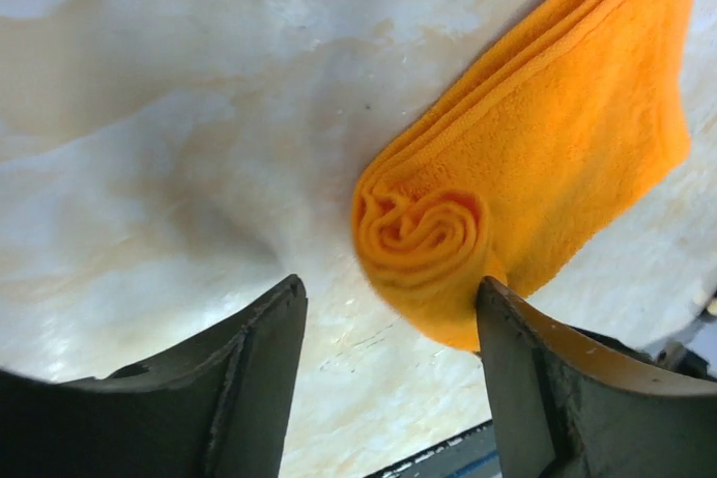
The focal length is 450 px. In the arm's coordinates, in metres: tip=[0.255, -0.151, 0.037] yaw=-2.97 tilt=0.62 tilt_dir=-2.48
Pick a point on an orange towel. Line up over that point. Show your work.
Orange towel: pixel (545, 143)
Where the gripper would land: (379, 276)
Offset right in the picture: about 0.082 m
Offset up in the picture: about 0.028 m
Picture right, in the arm's axes = (cos(yaw), sin(yaw)) = (cos(-2.97), sin(-2.97)) = (-0.985, -0.171)
Picture up, in the arm's axes = (-sin(yaw), cos(yaw)) = (0.171, -0.985)
Move = offset right * picture right + offset up * picture up = 0.082 * (-0.985, -0.171) + 0.028 * (0.171, -0.985) = (-0.076, -0.042) m
Goal = tip + move = (0.255, -0.151) + (-0.076, -0.042) = (0.179, -0.193) m
Length of the move = sqrt((-0.076)^2 + (-0.042)^2) = 0.087 m
Already lined up (within 0.02 m)? 0.087 >= 0.02, so no
